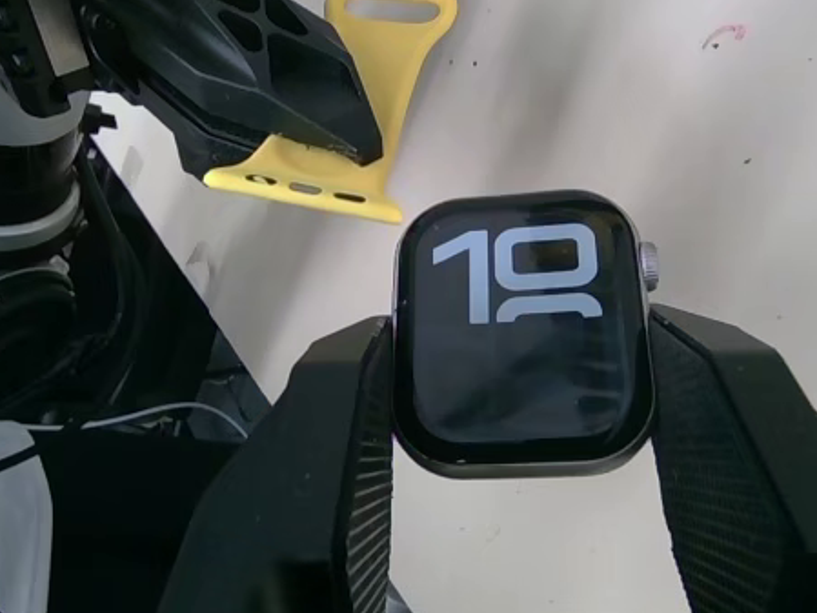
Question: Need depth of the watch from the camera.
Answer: 9.7 centimeters

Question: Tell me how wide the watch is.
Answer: 3.4 centimeters

